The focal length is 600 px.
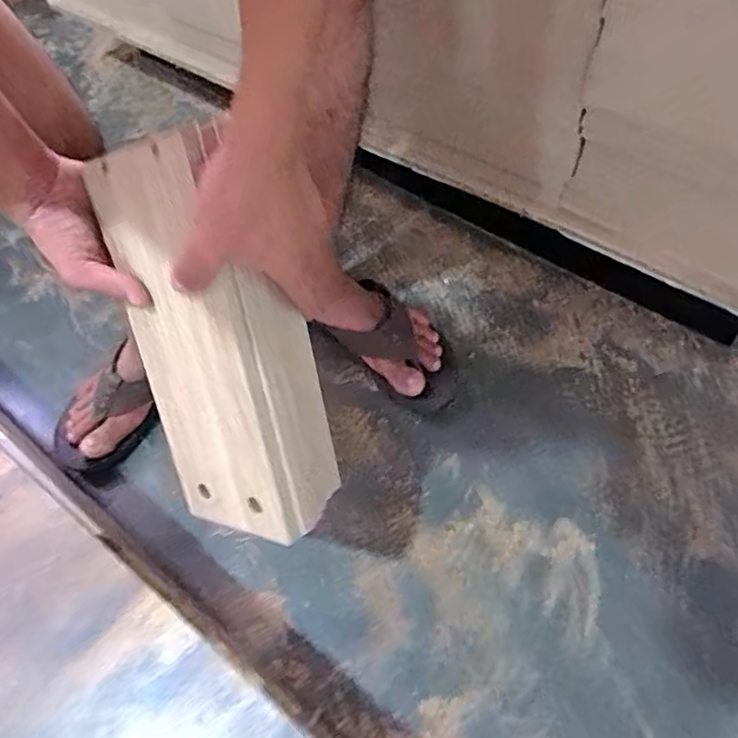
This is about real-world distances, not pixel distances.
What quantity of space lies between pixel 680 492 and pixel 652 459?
42mm

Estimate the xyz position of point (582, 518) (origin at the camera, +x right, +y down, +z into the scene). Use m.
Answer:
(0.225, 0.157, 0.635)

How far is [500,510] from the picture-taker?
64.6 cm

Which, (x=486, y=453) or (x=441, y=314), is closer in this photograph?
(x=486, y=453)

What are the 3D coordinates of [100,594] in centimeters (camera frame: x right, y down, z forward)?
(-22.4, 18.7, 50.2)

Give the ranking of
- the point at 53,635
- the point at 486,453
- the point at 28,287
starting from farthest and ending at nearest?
the point at 28,287, the point at 486,453, the point at 53,635

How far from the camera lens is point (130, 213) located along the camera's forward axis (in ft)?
1.406

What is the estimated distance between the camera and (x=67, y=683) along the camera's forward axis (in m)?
0.465

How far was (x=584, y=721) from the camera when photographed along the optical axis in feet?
1.774

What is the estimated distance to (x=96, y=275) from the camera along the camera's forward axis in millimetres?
449

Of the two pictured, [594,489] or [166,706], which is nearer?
[166,706]

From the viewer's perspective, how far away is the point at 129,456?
700 mm

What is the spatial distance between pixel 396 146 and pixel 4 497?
0.576 metres

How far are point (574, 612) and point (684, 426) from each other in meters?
0.248

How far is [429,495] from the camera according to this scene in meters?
0.656

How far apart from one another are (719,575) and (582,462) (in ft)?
0.539

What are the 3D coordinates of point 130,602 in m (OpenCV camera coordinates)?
(-0.195, 0.192, 0.494)

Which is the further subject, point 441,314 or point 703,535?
point 441,314

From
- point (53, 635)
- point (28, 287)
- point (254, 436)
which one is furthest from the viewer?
point (28, 287)

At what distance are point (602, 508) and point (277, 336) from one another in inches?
16.11

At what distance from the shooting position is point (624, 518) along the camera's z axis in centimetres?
63.0

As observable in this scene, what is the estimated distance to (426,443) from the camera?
2.252 feet

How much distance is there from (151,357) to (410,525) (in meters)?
0.323
